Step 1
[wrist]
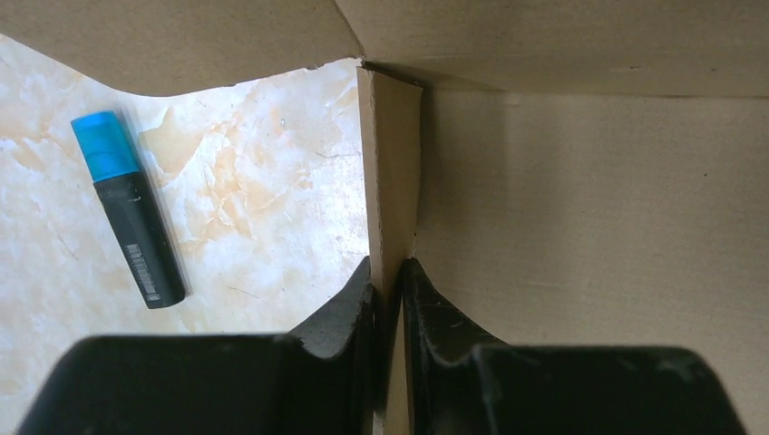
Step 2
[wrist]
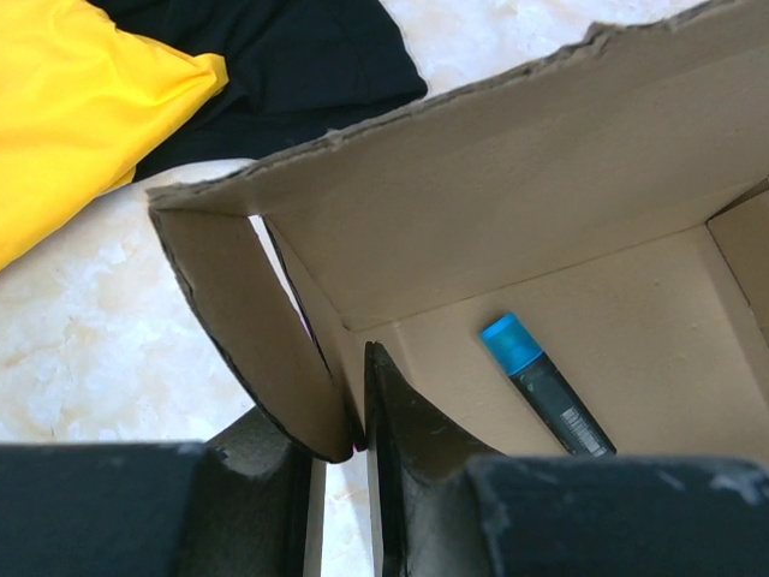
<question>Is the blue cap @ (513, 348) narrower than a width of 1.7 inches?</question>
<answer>Yes.</answer>
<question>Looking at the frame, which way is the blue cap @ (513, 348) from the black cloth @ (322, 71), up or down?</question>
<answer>Down.</answer>
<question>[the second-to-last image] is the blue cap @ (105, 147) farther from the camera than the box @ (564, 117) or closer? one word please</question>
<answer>Farther.</answer>
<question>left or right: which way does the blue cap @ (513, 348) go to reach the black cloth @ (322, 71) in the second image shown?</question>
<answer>Left.</answer>
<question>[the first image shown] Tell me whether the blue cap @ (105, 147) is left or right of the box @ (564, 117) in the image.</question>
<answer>Left.</answer>
